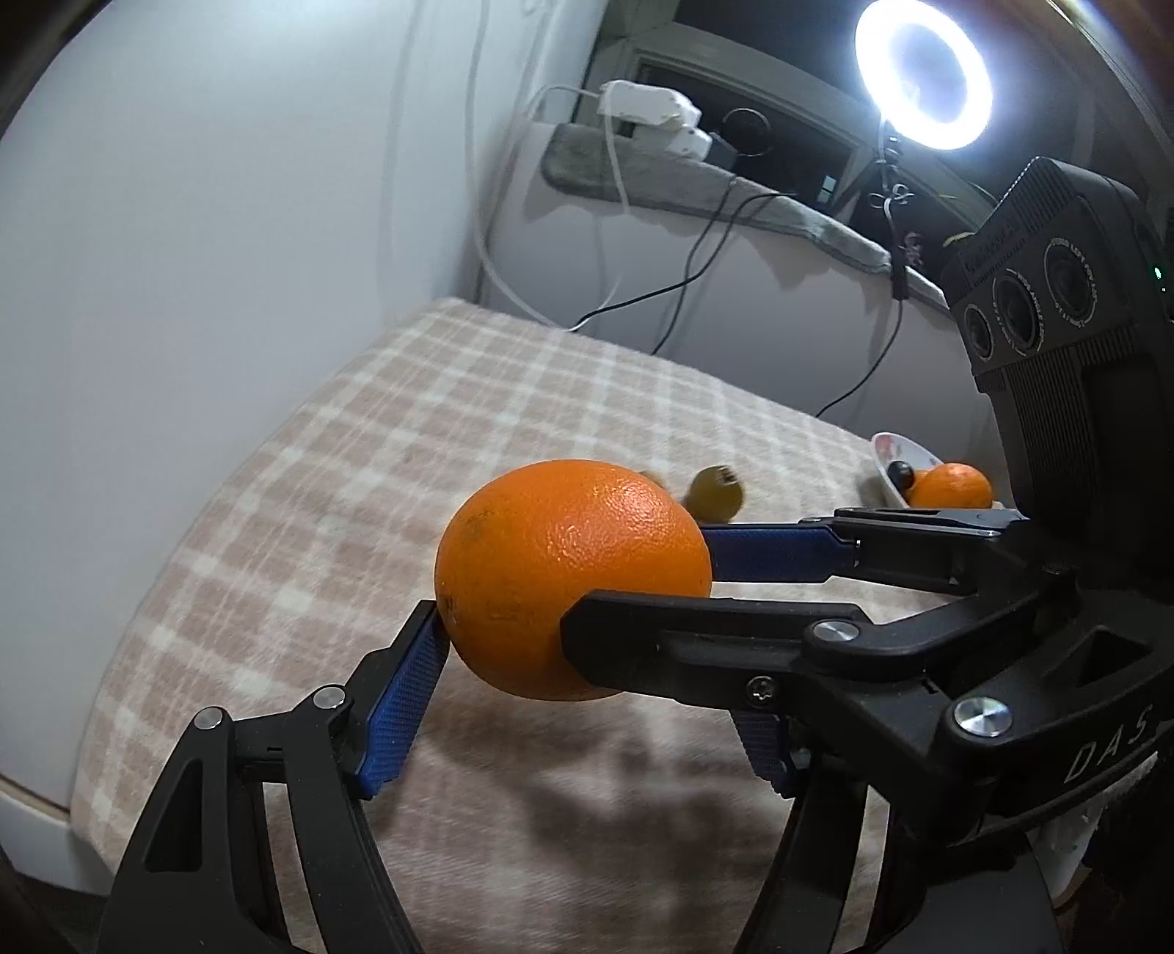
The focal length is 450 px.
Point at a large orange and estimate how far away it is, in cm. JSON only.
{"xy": [556, 531], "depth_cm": 9.2}
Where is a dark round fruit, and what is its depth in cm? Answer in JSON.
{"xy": [899, 472], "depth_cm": 28.9}
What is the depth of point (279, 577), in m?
0.151
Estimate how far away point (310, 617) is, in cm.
14.4
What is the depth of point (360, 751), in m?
0.061
